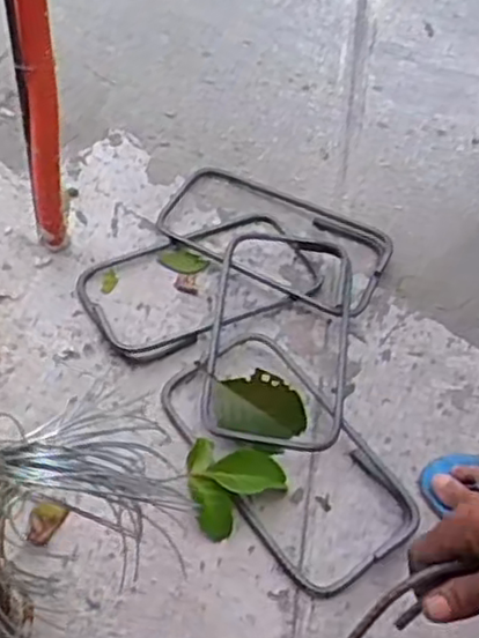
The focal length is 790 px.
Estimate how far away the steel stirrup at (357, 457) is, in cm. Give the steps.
Edges: (196, 360), (362, 575)
True span ~ 30.7 cm
Span in pixels = sqrt((362 - 196)**2 + (575 - 360)**2) = 272 px
Distance = focal length * true span / span in pixels = 790 * 30.7 / 272 = 89.2 cm
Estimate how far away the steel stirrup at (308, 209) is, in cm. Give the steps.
Edges: (175, 193), (380, 281)
True span ~ 30.2 cm
Span in pixels = sqrt((380 - 175)**2 + (281 - 193)**2) = 223 px
Distance = focal length * true span / span in pixels = 790 * 30.2 / 223 = 107.0 cm
